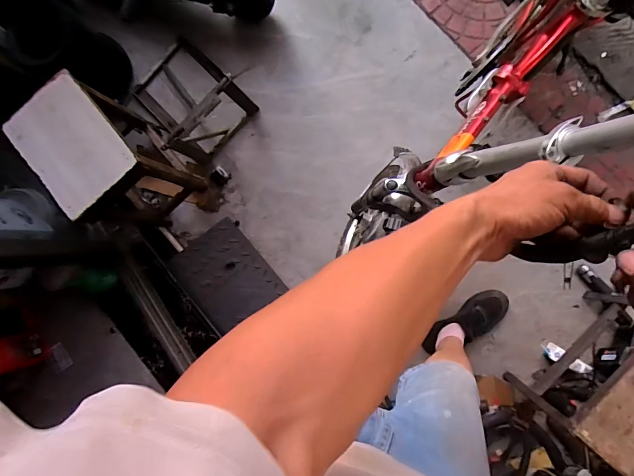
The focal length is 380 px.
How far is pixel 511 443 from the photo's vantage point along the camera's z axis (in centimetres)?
112.5

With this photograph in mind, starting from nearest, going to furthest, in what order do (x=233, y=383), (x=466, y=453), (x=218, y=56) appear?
(x=233, y=383)
(x=466, y=453)
(x=218, y=56)

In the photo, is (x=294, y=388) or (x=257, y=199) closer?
(x=294, y=388)

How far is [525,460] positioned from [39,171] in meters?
1.531

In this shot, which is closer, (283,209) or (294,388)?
(294,388)

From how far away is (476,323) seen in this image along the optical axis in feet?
3.597

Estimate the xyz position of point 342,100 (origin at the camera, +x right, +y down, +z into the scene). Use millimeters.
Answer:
(88, -460, 1266)

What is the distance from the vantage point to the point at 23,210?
1.084 m

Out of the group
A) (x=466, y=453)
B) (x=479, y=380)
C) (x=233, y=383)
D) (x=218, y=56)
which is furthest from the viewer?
(x=218, y=56)

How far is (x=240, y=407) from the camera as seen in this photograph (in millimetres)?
161

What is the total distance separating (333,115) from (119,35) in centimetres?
77.5

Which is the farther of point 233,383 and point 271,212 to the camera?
point 271,212

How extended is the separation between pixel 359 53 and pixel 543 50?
2.050 ft

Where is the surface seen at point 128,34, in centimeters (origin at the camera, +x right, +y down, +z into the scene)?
(-64.1, -69.4, 130.6)

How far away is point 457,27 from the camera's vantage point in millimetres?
1213

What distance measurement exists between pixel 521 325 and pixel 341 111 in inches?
35.39

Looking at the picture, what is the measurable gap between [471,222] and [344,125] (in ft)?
3.393

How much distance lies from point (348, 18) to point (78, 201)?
1.005m

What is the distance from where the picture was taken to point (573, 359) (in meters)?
1.020

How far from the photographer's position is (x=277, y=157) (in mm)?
1282

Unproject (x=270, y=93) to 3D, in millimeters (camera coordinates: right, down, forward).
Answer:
(-156, -492, 1296)

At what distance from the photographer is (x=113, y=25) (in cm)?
129.0

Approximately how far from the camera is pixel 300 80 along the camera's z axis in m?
1.291
